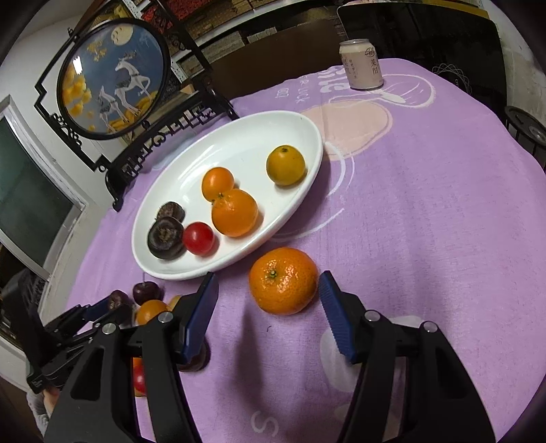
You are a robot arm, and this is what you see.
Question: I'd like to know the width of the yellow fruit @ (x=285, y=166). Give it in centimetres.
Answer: 3.7 centimetres

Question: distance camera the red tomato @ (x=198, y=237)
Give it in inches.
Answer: 6.9 inches

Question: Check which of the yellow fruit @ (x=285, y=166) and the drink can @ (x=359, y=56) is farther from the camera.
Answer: the drink can

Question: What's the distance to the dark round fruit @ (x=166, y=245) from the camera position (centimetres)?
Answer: 19.2 centimetres

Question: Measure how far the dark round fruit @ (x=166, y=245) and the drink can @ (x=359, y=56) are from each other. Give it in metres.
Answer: 0.379 metres

